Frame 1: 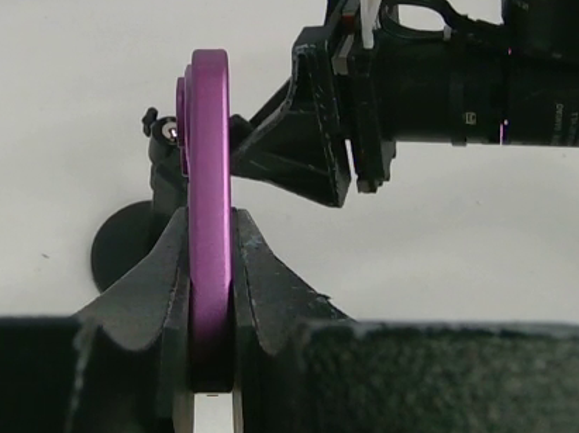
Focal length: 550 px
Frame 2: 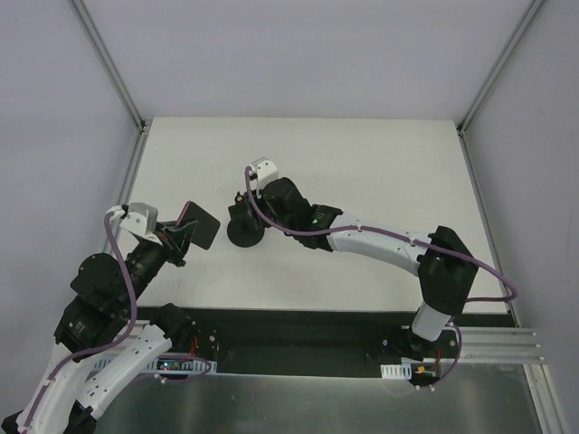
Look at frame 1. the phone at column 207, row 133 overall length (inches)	2.5
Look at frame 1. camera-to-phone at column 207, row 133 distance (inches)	4.4
